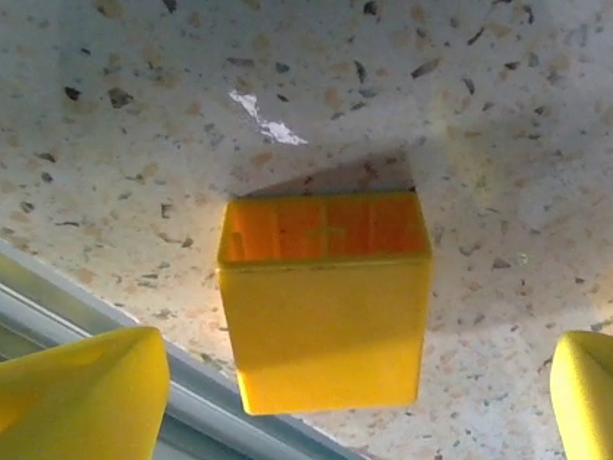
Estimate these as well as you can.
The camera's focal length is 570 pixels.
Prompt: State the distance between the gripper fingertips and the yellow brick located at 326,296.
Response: about 1.3 centimeters

